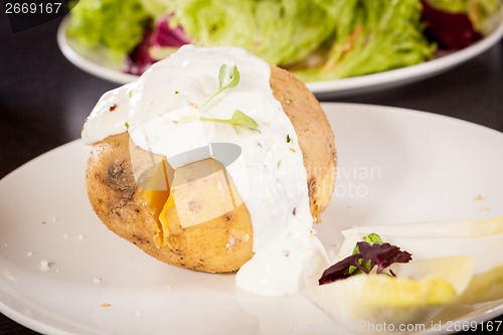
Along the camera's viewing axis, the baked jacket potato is 441 mm out.
